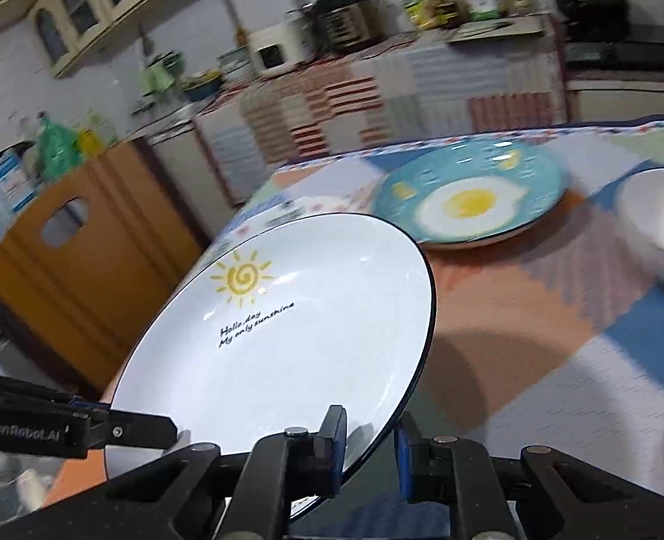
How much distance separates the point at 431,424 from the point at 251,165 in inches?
61.77

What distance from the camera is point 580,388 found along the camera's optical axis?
0.233 metres

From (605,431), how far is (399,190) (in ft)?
1.100

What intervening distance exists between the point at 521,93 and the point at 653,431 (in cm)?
115.9

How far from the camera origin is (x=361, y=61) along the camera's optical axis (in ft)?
4.056

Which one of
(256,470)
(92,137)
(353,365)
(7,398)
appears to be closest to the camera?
(256,470)

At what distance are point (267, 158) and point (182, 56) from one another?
35.33 inches

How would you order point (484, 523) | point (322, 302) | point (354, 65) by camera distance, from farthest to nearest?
point (354, 65)
point (322, 302)
point (484, 523)

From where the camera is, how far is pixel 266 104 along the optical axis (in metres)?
1.469

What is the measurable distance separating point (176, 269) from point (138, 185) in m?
0.167

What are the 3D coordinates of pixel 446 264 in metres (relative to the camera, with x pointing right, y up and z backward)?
(0.103, 0.006, -0.378)

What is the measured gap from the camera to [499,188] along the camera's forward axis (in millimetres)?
427

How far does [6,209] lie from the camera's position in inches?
40.18

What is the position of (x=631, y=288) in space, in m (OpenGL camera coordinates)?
(0.229, -0.008, -0.272)

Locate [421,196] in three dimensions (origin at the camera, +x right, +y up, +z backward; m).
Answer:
(0.098, 0.084, -0.467)

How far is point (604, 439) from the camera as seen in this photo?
0.200 m

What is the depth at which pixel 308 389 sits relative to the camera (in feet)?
0.602

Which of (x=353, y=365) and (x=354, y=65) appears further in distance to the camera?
(x=354, y=65)

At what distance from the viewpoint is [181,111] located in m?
1.804

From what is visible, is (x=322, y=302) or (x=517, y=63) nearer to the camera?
(x=322, y=302)

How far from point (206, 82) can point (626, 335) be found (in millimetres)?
1942

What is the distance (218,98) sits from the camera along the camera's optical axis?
1.715 m
